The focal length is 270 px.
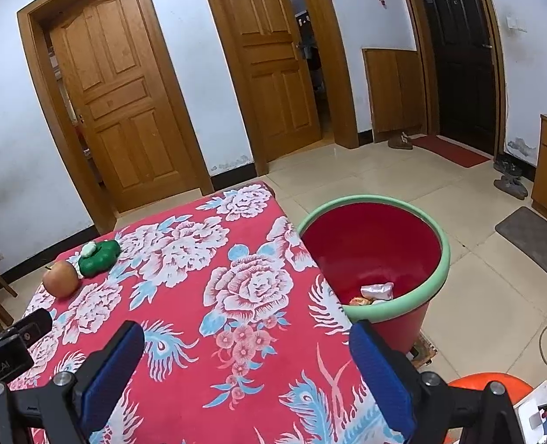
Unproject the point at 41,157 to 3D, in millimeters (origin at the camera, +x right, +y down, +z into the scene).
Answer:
(-1657, -535, 1385)

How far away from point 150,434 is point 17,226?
2.376 meters

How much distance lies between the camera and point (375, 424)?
158 millimetres

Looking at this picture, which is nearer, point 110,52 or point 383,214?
point 383,214

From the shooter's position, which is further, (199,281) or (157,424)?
(199,281)

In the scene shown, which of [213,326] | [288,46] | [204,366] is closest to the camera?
[204,366]

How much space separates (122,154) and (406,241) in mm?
2157

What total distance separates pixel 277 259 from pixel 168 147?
1925 millimetres

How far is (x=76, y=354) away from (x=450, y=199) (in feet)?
5.796

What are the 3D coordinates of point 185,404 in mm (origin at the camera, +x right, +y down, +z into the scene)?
(-79, 168, 198)

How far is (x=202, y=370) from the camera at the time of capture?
230 millimetres

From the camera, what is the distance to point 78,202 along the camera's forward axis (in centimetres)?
165.8

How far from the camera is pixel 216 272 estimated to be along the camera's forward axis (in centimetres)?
36.0

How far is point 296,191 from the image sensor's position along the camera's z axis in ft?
5.830

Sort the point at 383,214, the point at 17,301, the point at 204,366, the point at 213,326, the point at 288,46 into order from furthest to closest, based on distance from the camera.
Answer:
the point at 288,46 → the point at 17,301 → the point at 383,214 → the point at 213,326 → the point at 204,366

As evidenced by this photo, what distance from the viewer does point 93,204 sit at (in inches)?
67.71

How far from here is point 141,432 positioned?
17.1 cm

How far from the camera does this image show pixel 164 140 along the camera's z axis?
194.0 centimetres

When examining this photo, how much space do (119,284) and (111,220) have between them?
1.905 meters

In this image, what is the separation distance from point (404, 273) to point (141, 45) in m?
2.142

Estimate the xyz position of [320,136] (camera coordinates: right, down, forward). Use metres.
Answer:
(0.486, -0.868, 2.629)

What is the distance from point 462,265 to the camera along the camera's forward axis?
0.944 meters

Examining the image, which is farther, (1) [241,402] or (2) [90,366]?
(1) [241,402]
